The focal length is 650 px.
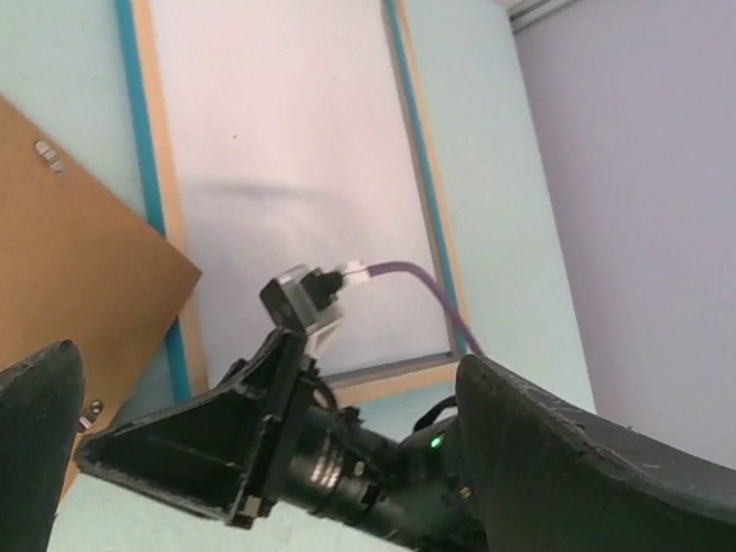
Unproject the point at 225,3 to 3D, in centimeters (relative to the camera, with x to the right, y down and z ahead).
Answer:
(-11.7, -22.2, 52.5)

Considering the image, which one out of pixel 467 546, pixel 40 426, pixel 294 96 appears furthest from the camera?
pixel 294 96

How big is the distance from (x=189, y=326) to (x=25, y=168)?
143 mm

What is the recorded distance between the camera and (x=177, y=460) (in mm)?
303

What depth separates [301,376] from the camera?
1.128ft

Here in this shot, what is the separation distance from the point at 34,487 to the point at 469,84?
30.23 inches

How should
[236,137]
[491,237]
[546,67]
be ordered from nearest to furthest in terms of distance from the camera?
1. [236,137]
2. [491,237]
3. [546,67]

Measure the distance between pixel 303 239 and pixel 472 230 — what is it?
26.5 centimetres

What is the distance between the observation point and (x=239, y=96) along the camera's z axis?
51.6 centimetres

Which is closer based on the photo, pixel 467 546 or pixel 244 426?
pixel 244 426

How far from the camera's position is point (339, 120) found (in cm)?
60.5

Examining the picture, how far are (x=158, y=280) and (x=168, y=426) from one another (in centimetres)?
13.8

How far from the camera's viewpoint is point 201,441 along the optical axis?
310 millimetres

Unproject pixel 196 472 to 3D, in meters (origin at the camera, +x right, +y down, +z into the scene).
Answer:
(-0.083, 0.095, 0.305)

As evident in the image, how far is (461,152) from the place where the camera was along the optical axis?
0.765m

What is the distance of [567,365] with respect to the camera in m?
0.850

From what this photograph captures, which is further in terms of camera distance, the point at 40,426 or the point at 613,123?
the point at 613,123

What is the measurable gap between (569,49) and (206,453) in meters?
0.828

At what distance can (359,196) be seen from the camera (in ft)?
1.986

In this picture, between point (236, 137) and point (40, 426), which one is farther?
point (236, 137)

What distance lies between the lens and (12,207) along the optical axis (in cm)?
36.0

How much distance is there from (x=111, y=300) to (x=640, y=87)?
2.471 feet

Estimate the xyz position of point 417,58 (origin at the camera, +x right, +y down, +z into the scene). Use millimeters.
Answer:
(50, -238, 734)
